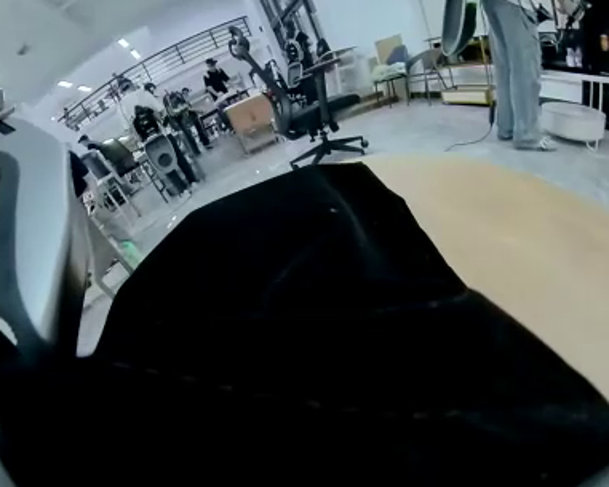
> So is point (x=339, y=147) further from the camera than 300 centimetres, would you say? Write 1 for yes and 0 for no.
0
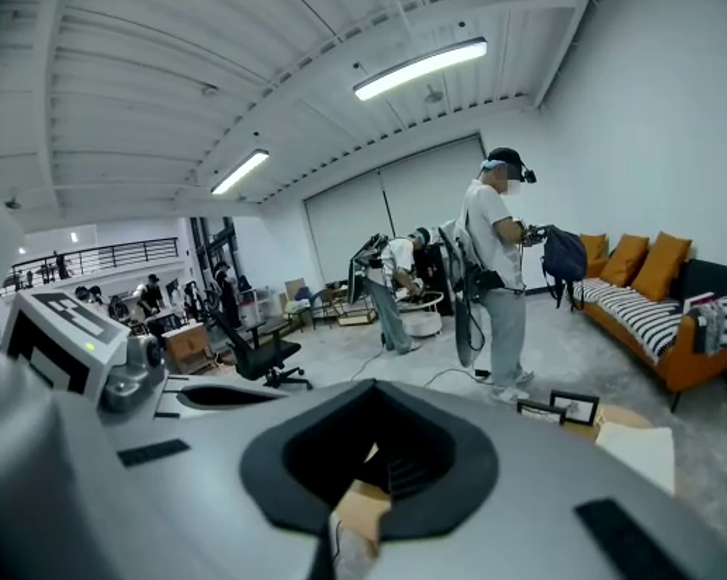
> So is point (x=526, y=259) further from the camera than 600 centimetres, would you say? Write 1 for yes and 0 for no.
0
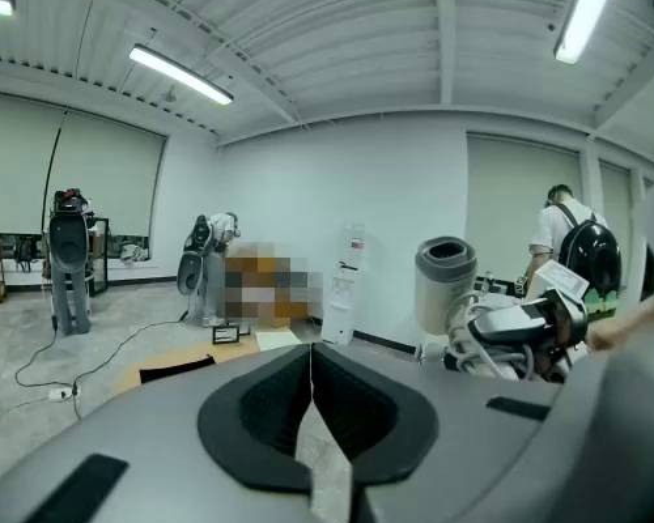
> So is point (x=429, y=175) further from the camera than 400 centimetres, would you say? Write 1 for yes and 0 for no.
0
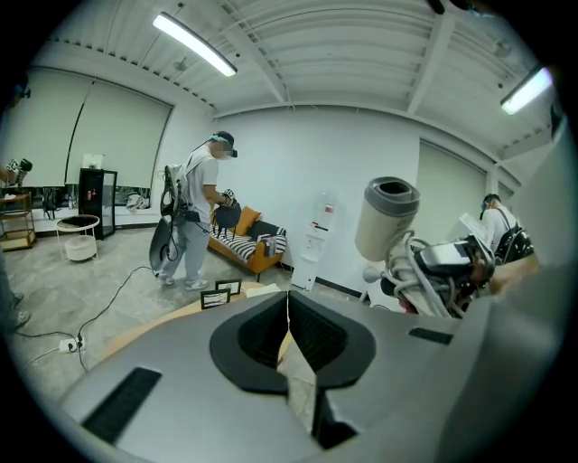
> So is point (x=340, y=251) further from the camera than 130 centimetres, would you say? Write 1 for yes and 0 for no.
1
